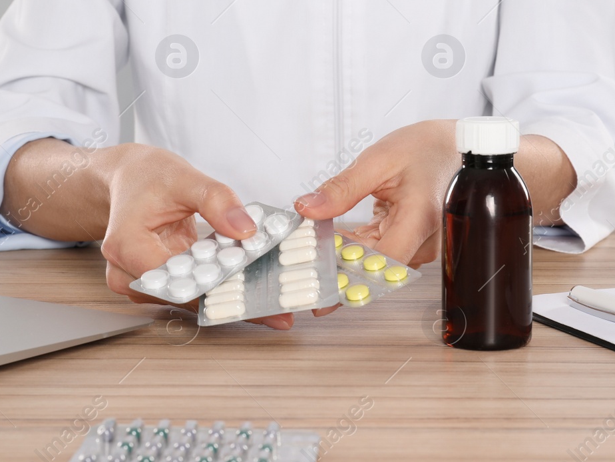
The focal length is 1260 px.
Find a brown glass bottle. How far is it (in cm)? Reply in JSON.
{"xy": [486, 256], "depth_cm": 64.4}
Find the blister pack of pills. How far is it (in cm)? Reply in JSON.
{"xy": [195, 450], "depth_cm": 52.4}
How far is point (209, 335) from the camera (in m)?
0.696
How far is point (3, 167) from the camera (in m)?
0.903
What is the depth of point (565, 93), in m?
0.979
